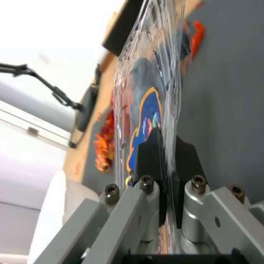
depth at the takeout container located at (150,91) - 134 mm
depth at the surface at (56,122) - 1036 mm
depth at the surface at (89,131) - 629 mm
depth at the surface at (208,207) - 80 mm
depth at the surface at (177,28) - 120 mm
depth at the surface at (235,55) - 204 mm
